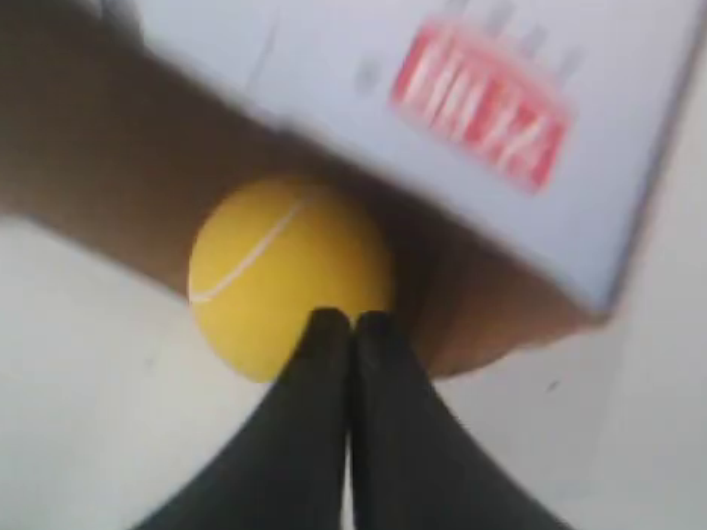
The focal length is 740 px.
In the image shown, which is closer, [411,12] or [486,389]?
[411,12]

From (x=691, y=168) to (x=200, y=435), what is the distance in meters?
0.23

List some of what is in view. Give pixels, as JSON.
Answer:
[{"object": "ball", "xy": [283, 268]}]

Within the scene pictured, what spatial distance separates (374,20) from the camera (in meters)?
0.13

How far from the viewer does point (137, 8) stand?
4.79 inches

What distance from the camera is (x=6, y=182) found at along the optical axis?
0.812ft

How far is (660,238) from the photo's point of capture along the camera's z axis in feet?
1.02

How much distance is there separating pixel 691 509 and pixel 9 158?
0.880 ft

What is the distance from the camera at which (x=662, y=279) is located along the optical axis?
1.000ft

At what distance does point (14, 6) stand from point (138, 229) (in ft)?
0.30

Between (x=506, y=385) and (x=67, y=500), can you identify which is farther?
(x=506, y=385)

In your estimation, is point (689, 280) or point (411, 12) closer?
point (411, 12)

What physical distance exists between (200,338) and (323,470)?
0.587 feet

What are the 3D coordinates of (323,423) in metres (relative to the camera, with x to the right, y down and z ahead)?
(-0.004, 0.019, 0.092)

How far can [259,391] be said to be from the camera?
0.25m

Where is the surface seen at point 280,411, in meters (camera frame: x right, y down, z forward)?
(-0.009, 0.018, 0.096)

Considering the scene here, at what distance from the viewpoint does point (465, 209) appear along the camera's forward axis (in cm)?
12.9

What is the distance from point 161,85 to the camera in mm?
268
